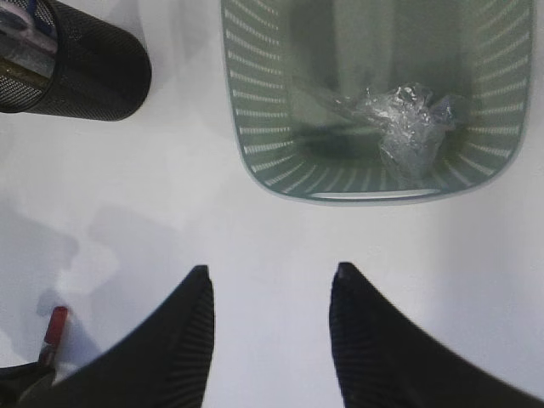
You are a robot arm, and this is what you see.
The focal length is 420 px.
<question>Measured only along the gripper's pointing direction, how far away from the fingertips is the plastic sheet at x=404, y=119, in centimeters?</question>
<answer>14.4</answer>
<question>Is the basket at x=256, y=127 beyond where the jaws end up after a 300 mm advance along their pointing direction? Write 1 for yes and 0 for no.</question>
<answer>0</answer>
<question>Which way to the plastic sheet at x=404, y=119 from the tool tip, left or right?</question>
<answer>right</answer>
